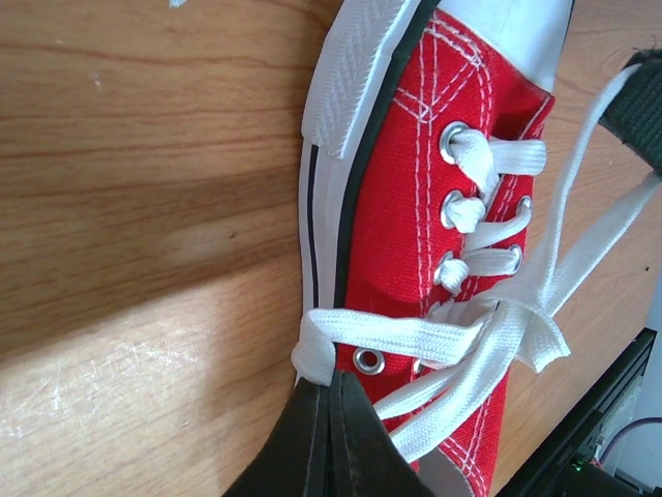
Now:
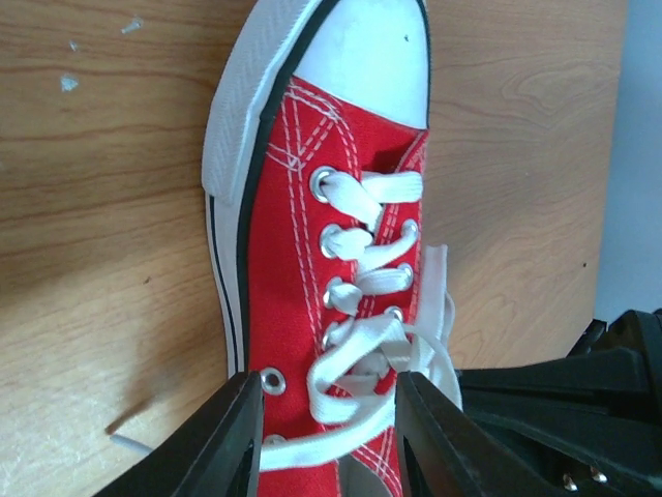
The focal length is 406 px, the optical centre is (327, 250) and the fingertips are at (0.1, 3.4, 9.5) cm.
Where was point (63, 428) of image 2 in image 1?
[138, 384]
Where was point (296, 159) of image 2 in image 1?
[428, 110]
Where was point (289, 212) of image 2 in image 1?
[411, 171]
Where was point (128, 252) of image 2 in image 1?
[218, 201]
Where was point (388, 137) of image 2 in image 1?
[517, 97]
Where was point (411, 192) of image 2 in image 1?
[534, 164]
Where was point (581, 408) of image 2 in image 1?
out of view
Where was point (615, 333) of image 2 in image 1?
out of view
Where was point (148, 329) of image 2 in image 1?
[228, 289]
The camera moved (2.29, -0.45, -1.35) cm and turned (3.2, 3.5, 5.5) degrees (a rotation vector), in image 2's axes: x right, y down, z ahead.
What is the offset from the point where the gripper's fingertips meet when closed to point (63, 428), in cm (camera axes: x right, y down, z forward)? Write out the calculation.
Match in image 1: (138, 384)
Lens distortion: small
With the camera's turn undone = (138, 384) rotated by (-3.2, -3.5, -5.5) degrees = (118, 434)
Shift in x = 118 - 63 = 55 px
Pixels from centre = 118 - 327 = -209 px
Depth = (focal length × move right - pixels from centre × move ahead) / shift = (406 × 2.29 - (-209) × (-1.35)) / 55 = (929.74 - 282.15) / 55 = 647.59 / 55 = 11.8 cm
Right of the camera = (x - centre x) × depth / focal length = (63 - 327) × 11.8 / 406 = -7.7 cm
Down from the camera = (y - centre y) × depth / focal length = (428 - 250) × 11.8 / 406 = 5.2 cm
Offset = (right, down, depth) - fingertips = (-7.7, 5.2, 11.8) - (0.1, 3.4, 9.5) = (-7.8, 1.8, 2.3) cm
Between the fingers? no
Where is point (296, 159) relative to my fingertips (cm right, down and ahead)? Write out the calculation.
Match in image 1: (428, 110)
Lens distortion: small
With the camera's turn undone = (428, 110) rotated by (-3.2, -3.5, -5.5) degrees = (388, 129)
Shift in x = 388 - 296 = 92 px
Pixels from centre = 388 - 327 = 61 px
Depth = (focal length × move right - pixels from centre × move ahead) / shift = (406 × 2.29 - 61 × (-1.35)) / 92 = (929.74 - (-82.35)) / 92 = 1012.09 / 92 = 11.0 cm
Right of the camera = (x - centre x) × depth / focal length = (296 - 327) × 11.0 / 406 = -0.8 cm
Down from the camera = (y - centre y) × depth / focal length = (159 - 250) × 11.0 / 406 = -2.5 cm
Offset = (right, down, depth) - fingertips = (-0.8, -2.5, 11.0) - (0.1, 3.4, 9.5) = (-0.9, -5.9, 1.5) cm
Between the fingers? no
